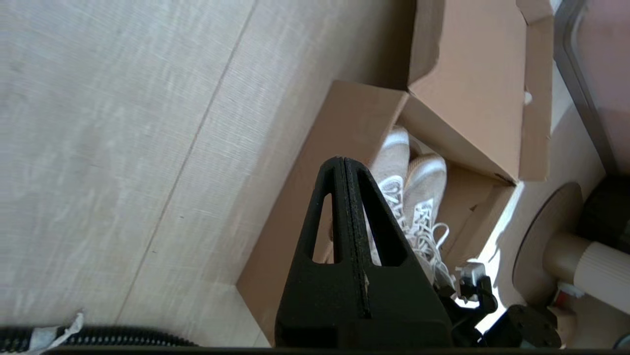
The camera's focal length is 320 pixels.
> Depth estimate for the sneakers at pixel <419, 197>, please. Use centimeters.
44.1
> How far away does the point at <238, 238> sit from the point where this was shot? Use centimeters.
39.1
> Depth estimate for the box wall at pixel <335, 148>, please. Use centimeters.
33.9
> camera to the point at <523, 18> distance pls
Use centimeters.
52.0
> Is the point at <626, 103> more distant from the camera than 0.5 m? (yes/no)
Yes
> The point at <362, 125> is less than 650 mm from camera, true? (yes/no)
Yes
